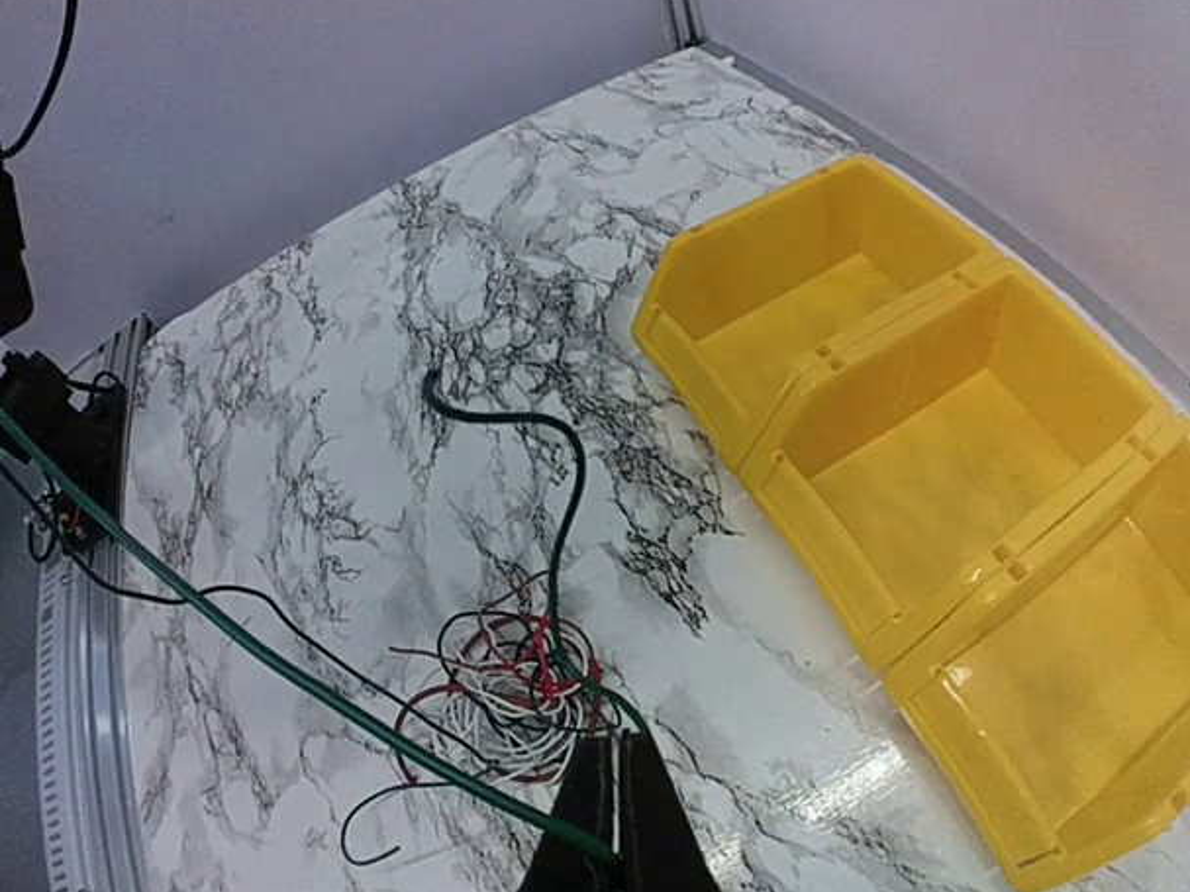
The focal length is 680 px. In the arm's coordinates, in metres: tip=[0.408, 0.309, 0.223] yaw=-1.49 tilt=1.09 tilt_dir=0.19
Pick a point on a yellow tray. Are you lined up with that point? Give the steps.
Yellow tray: at (1083, 693)
Going straight down, the gripper lands at: (721, 814)
Error right in the image ≈ 0.176 m
Error up in the image ≈ 0.026 m
Image right, in the arm's axes = (cos(yaw), sin(yaw)) = (cos(-1.49), sin(-1.49)) = (0.081, -0.997)
Image up, in the arm's axes = (-sin(yaw), cos(yaw)) = (0.997, 0.081)
Move = error right × image right + error up × image up = 0.176 × (0.081, -0.997) + 0.026 × (0.997, 0.081) = (0.040, -0.173) m
New position = tip + move = (0.408, 0.309) + (0.040, -0.173) = (0.448, 0.136) m
Length of the move = √(0.040² + (-0.173)²) = 0.178 m
Lined up (within 0.02 m)? 0.178 ≥ 0.02, so no
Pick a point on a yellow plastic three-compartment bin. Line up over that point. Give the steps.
Yellow plastic three-compartment bin: at (1026, 540)
Going straight down, the gripper lands at: (721, 814)
Error right in the image ≈ 0.134 m
Error up in the image ≈ 0.080 m
Image right, in the arm's axes = (cos(yaw), sin(yaw)) = (cos(-1.49), sin(-1.49)) = (0.081, -0.997)
Image up, in the arm's axes = (-sin(yaw), cos(yaw)) = (0.997, 0.081)
Move = error right × image right + error up × image up = 0.134 × (0.081, -0.997) + 0.080 × (0.997, 0.081) = (0.091, -0.127) m
New position = tip + move = (0.408, 0.309) + (0.091, -0.127) = (0.499, 0.182) m
Length of the move = √(0.091² + (-0.127)²) = 0.156 m
Lined up before moving (within 0.02 m)? 0.156 ≥ 0.02, so no
